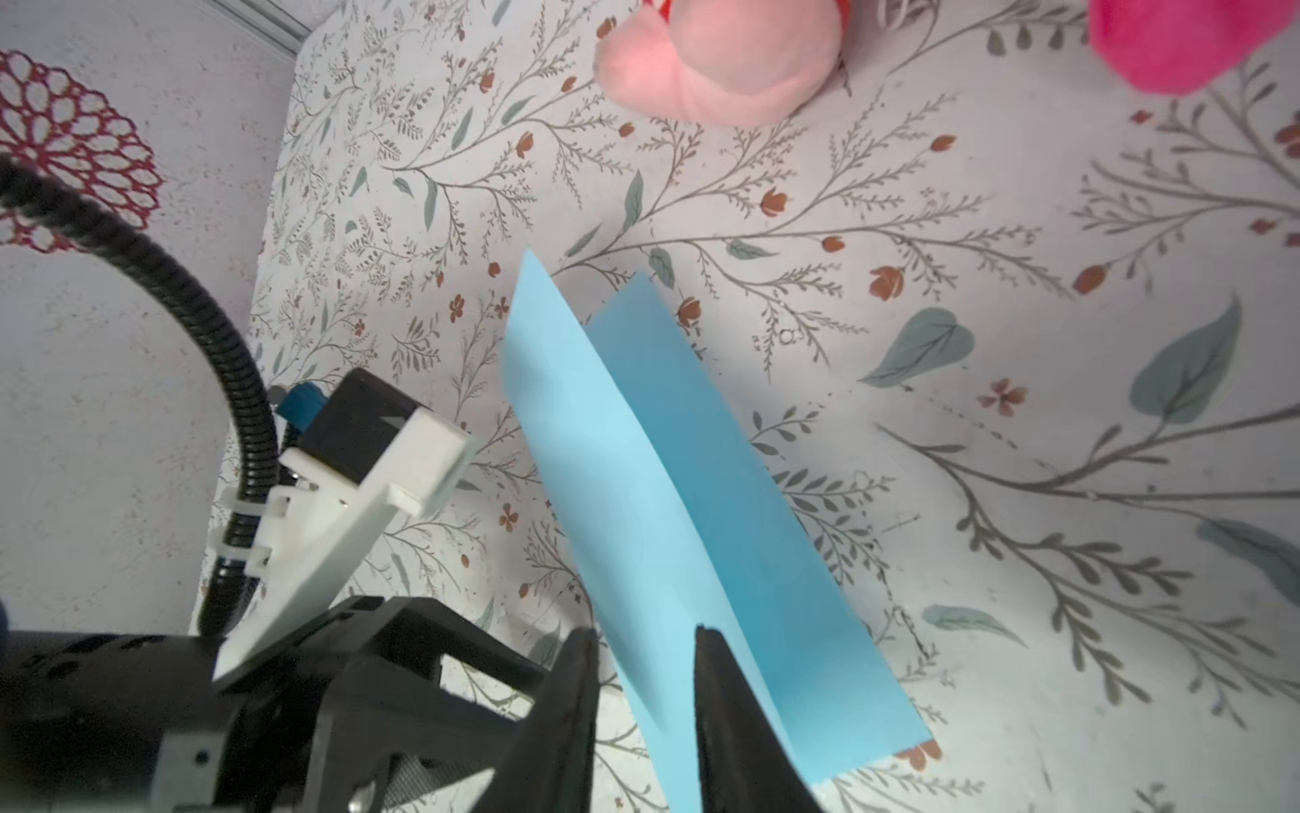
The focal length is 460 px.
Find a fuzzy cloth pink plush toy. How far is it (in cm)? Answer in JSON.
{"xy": [697, 60], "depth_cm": 13.5}
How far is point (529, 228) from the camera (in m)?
0.268
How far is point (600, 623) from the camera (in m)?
0.199
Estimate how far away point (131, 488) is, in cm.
49.6
